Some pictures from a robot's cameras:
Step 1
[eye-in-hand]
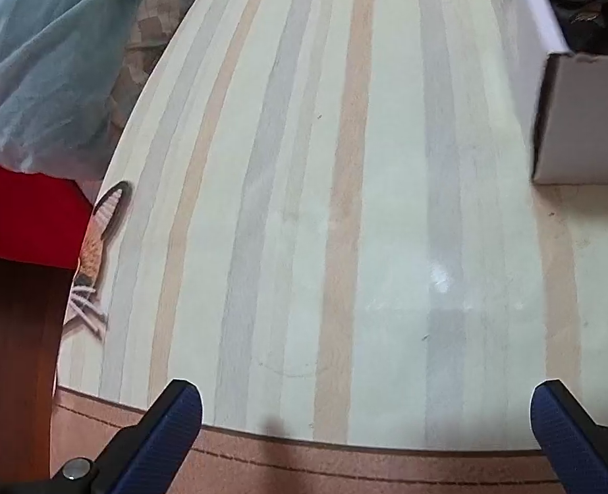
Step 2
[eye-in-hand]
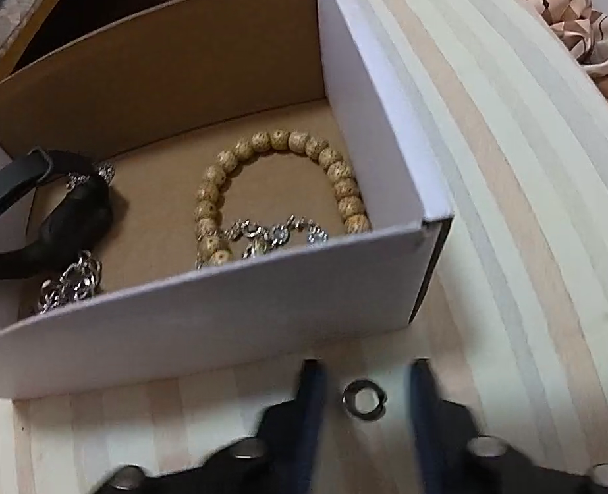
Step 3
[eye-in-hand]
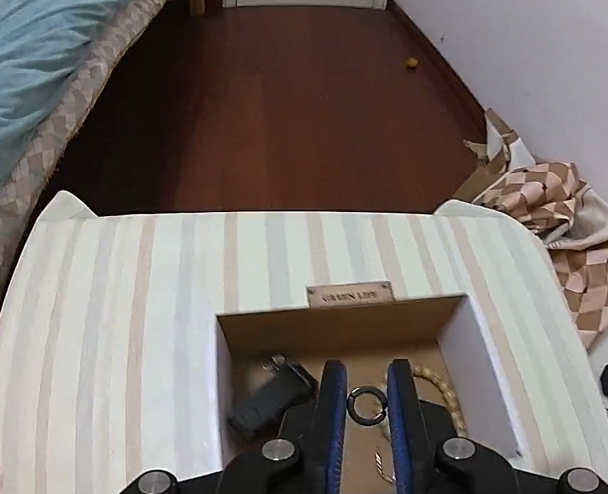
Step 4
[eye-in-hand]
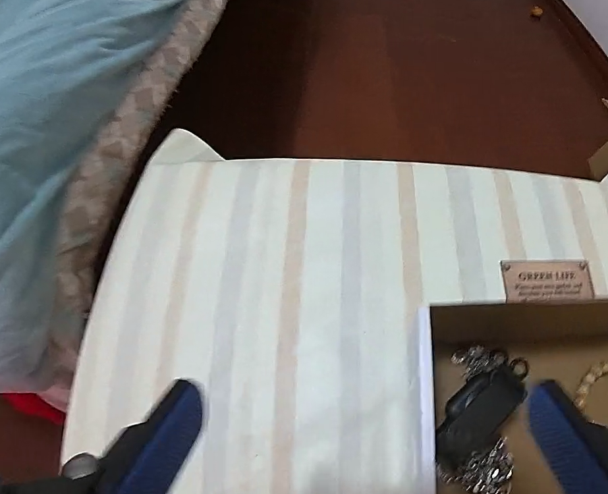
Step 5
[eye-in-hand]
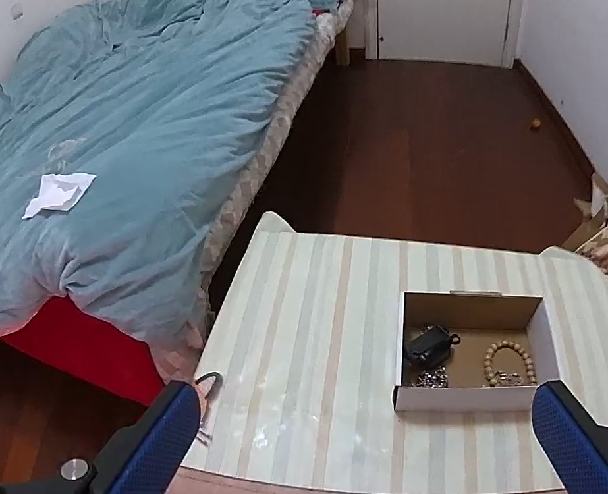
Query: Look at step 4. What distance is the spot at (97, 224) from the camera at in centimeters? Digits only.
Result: 40.1
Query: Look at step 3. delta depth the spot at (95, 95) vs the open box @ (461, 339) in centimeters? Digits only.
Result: 36.6
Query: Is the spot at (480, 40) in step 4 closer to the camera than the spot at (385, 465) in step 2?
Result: no
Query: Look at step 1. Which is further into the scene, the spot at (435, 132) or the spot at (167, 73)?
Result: spot at (167, 73)
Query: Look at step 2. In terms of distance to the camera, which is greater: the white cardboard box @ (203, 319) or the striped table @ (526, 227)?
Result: striped table
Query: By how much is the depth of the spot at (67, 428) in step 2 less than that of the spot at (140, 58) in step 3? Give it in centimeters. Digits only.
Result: 144.8
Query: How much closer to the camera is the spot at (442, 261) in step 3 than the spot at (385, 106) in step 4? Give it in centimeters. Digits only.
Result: 64.4
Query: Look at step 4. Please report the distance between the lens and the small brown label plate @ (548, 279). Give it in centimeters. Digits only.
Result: 25.4
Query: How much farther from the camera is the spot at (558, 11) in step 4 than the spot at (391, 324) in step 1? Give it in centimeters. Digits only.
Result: 107.6
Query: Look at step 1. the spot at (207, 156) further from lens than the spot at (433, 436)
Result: yes
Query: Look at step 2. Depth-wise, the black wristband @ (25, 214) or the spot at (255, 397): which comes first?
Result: spot at (255, 397)
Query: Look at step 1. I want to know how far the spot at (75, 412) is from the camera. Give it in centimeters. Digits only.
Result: 19.0
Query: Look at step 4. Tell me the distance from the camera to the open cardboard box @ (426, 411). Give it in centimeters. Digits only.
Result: 16.0
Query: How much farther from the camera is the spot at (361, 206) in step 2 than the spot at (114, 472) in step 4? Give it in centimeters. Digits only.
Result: 7.9
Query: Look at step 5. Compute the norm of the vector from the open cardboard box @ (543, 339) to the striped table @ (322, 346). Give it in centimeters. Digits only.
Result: 27.5
